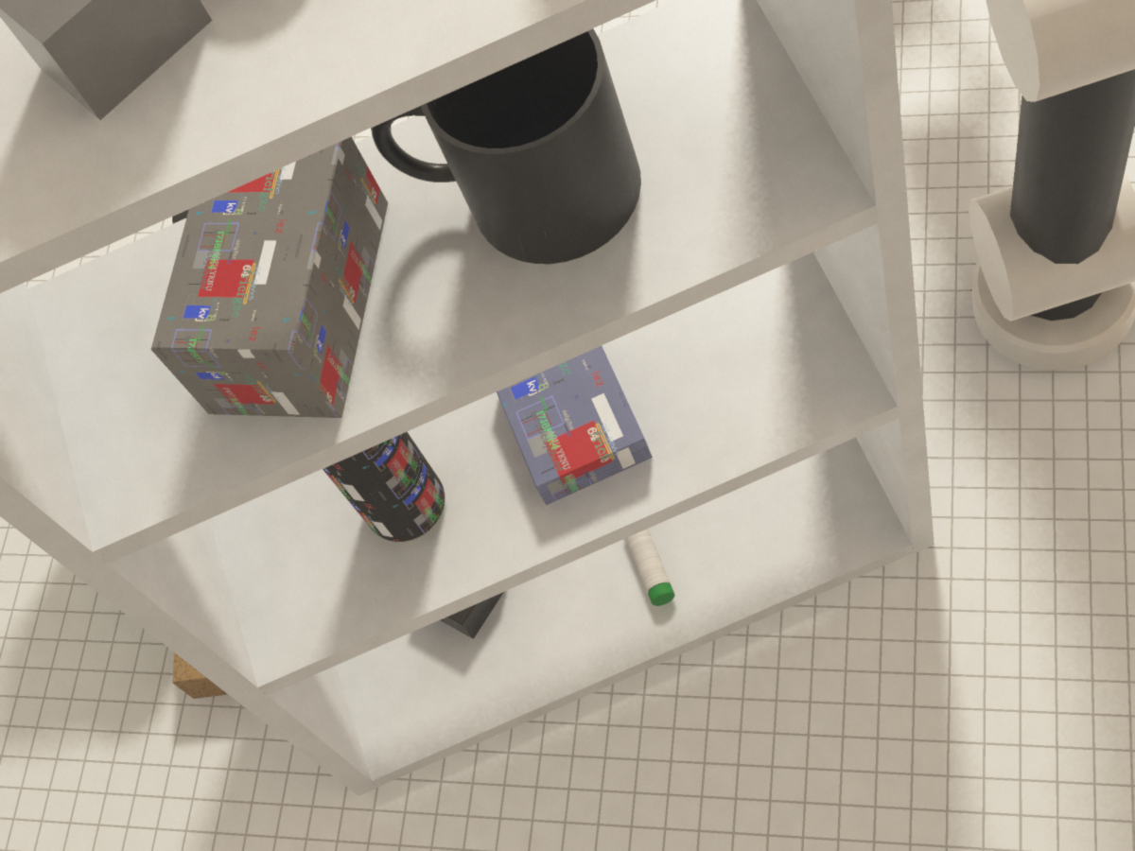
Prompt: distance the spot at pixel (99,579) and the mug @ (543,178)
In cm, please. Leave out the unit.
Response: 31.0

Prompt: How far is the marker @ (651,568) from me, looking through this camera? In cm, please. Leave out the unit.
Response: 124.7

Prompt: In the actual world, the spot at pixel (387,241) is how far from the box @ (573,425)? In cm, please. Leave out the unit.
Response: 20.3

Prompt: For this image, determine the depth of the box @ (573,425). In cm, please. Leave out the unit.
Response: 105.0

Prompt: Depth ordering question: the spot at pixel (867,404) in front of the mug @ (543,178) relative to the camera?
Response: no

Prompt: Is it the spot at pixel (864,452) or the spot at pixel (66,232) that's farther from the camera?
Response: spot at pixel (864,452)

